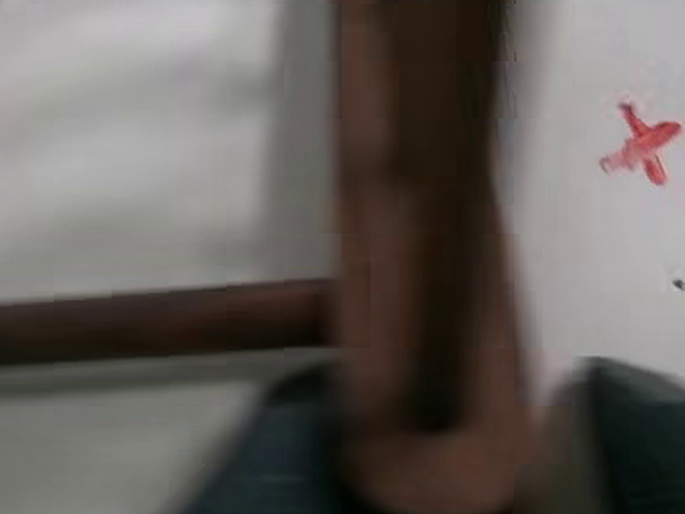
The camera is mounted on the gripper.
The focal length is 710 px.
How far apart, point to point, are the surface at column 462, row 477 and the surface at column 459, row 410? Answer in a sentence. They're about 0.8cm apart.
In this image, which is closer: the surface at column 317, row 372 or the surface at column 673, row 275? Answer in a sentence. The surface at column 317, row 372 is nearer the lens.
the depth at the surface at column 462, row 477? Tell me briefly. Looks like 8.1cm.
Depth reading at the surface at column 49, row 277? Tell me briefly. Approximately 12.6cm.
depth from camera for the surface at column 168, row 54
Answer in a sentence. It's about 16.7cm away.
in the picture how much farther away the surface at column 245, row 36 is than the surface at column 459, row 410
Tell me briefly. By about 8.6cm.
